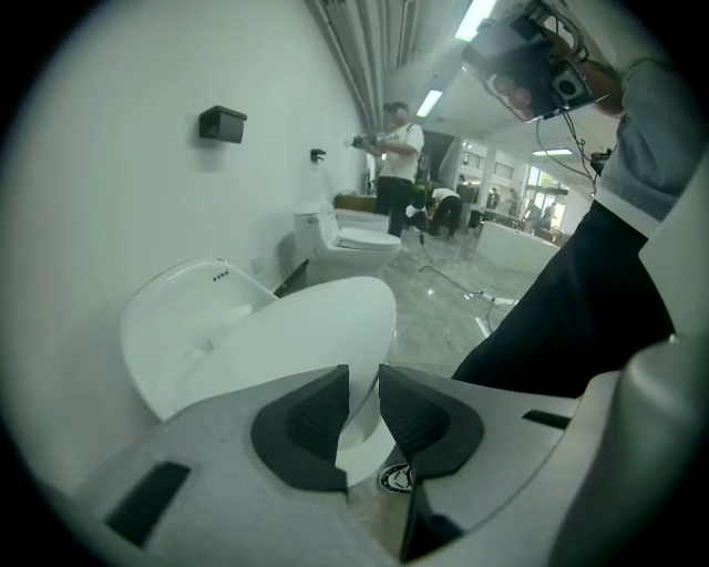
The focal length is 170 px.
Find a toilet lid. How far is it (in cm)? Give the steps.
Position in the image: (358, 239)
Endpoints: (336, 236), (400, 244)
Size in pixels = sqrt((400 - 336)^2 + (244 - 236)^2) = 64 px
Real size: about 42.0 cm
Distance = focal length * real size / size in pixels = 170 * 42.0 / 64 = 111.6 cm
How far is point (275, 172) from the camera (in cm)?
87.7
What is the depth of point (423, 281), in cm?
155.5
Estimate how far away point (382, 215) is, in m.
1.931
